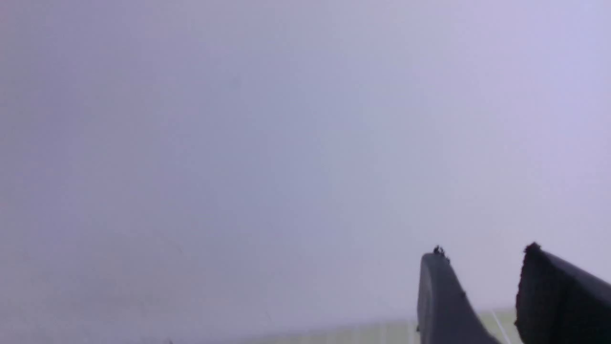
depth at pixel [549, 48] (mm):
451
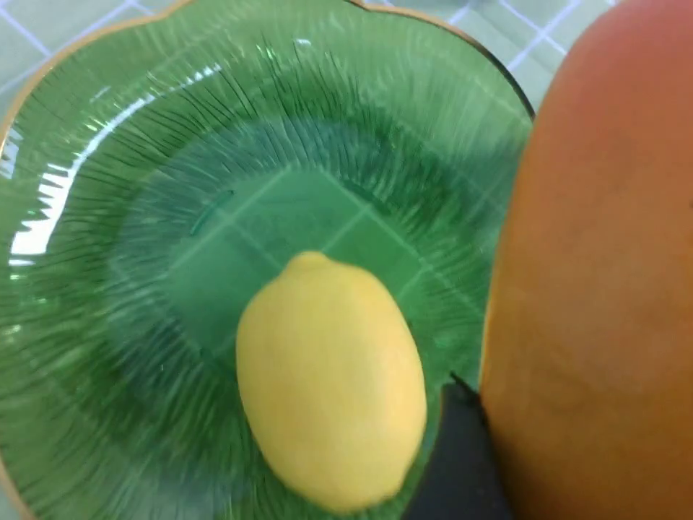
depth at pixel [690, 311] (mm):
71
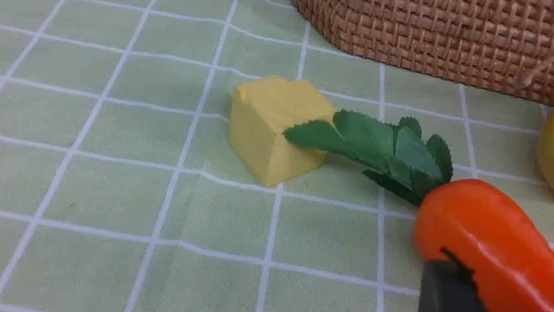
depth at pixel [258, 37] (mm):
350
